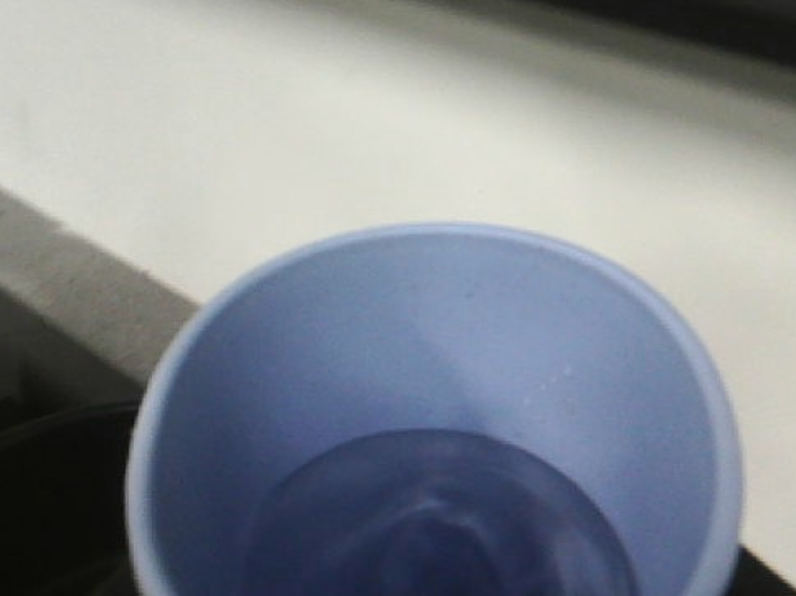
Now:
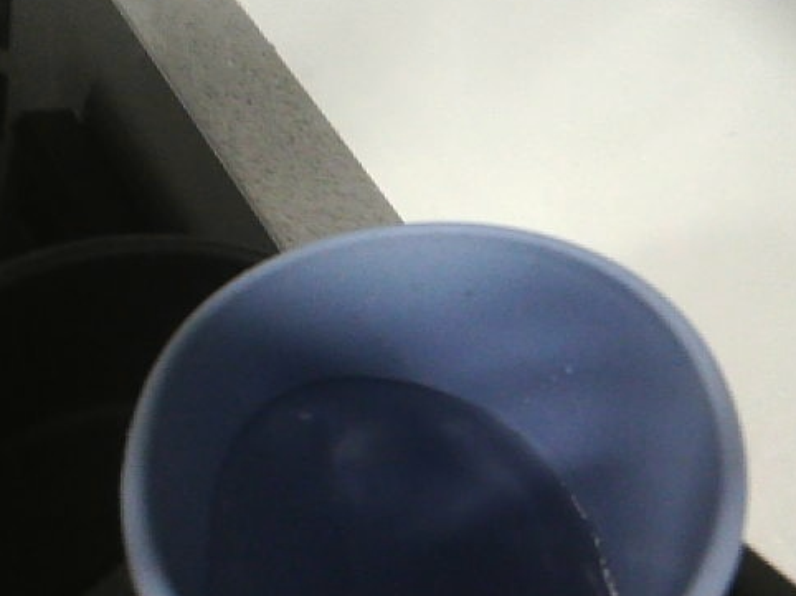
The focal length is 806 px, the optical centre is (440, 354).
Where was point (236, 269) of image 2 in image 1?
[117, 423]
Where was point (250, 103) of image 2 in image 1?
[139, 320]
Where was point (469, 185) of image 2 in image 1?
hidden
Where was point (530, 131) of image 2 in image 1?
hidden
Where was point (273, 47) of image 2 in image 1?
[146, 271]
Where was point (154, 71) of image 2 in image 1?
[51, 327]
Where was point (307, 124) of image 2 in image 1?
hidden
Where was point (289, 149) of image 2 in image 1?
hidden
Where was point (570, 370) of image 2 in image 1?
moved
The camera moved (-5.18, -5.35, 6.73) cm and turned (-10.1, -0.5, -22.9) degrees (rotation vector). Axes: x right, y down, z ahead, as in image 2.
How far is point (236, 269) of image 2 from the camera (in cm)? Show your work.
Match in image 1: (117, 423)
Lens distortion: small
Corrected for the turn = (117, 423) rotated by (10.1, 0.5, 22.9) degrees = (147, 153)
Shift in y = 153 - 269 = -116 px
Pixels from centre = 153 - 354 = -201 px
Depth = (focal length * move down - pixels from centre * move ahead) / shift = (806 * (-5.35) - (-201) * 6.73) / (-116) = (-4312.1 - (-1352.73)) / (-116) = -2959.37 / (-116) = 25.5 cm
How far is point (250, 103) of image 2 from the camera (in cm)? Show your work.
Match in image 1: (139, 320)
Lens distortion: small
Corrected for the turn = (139, 320) rotated by (10.1, 0.5, 22.9) degrees = (203, 61)
Shift in x = 203 - 250 = -47 px
Pixels from centre = 203 - 440 = -237 px
Depth = (focal length * move right - pixels from centre * move ahead) / shift = (806 * (-5.18) - (-237) * 6.73) / (-47) = (-4175.08 - (-1595.01)) / (-47) = -2580.07 / (-47) = 54.9 cm
